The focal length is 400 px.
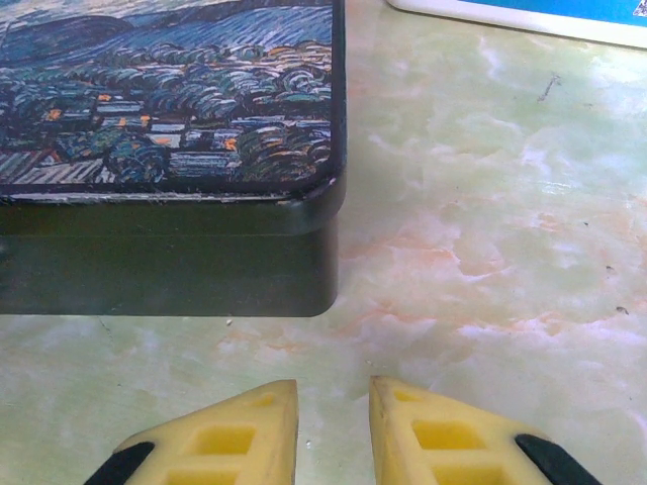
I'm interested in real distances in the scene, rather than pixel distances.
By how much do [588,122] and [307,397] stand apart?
205 mm

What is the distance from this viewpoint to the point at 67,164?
95 millimetres

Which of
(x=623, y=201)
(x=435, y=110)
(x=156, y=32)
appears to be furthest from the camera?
(x=435, y=110)

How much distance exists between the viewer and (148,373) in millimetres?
154

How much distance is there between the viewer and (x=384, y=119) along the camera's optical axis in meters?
0.22

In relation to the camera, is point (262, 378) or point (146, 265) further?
point (262, 378)

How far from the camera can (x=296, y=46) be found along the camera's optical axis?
11.4 centimetres

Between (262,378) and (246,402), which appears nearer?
(246,402)

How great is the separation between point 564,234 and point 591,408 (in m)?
0.07

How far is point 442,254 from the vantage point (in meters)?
0.17

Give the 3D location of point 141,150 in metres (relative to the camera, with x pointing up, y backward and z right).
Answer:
(0.023, -0.096, -0.046)

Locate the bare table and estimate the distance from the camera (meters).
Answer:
(485, 254), 0.175 meters

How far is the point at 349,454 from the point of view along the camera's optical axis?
0.14 m

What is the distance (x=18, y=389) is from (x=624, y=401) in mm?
230

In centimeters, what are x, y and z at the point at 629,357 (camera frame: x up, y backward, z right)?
(-4.4, -15.1, 11.7)

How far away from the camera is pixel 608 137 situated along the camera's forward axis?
0.21 metres

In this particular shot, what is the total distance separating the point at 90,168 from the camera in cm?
9.4

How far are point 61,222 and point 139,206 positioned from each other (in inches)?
0.89
